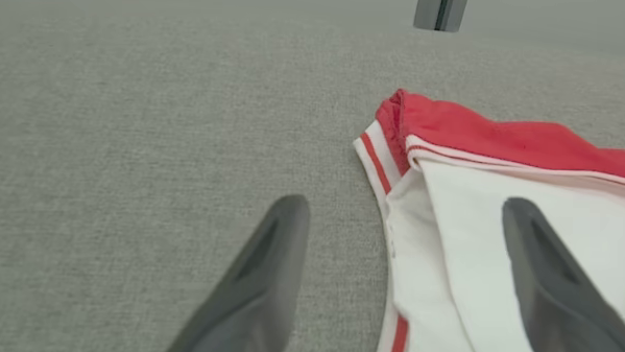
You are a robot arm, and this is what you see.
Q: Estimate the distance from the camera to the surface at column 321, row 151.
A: About 9.5 inches
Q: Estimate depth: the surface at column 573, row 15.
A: About 25.1 inches
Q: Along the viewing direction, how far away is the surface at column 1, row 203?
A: About 8.3 inches
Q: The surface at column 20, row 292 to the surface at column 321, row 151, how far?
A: About 4.8 inches
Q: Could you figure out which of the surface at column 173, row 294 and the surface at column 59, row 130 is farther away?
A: The surface at column 59, row 130
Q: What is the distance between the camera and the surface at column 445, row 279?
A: About 7.0 inches
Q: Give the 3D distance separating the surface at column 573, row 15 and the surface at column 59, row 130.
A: About 25.0 inches
